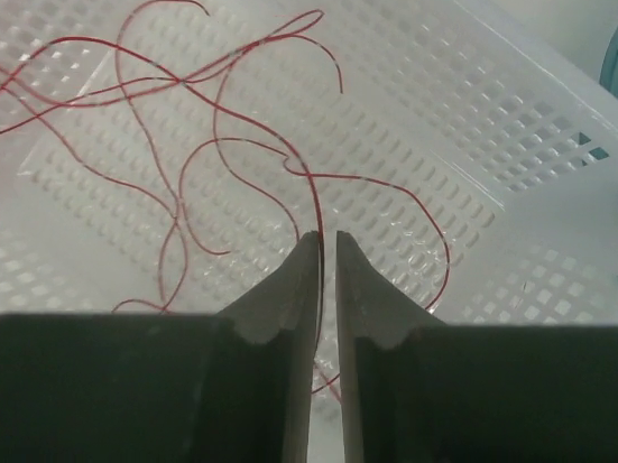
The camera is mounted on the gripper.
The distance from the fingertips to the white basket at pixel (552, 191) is 6in.
